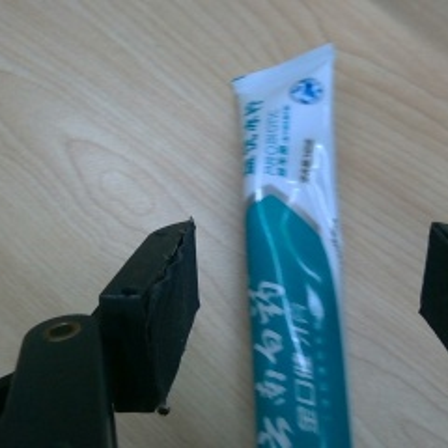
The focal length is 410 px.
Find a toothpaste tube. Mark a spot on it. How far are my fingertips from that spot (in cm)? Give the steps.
Where the fingertips would meet: at (307, 247), depth ~ 11.2 cm
Toothpaste tube: at (286, 94), depth ~ 15.7 cm
Forward = object depth - fingertip depth = 15.7 - 11.2 = 4.5 cm
Right of the fingertips ~ -0.5 cm
Down from the fingertips ~ -5.7 cm
Total distance = sqrt(forward**2 + right**2 + down**2) = sqrt(4.5**2 + (-0.5)**2 + (-5.7)**2) = 7.3 cm
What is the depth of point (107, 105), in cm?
17.0
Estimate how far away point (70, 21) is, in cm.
18.1
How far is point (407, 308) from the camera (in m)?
0.160
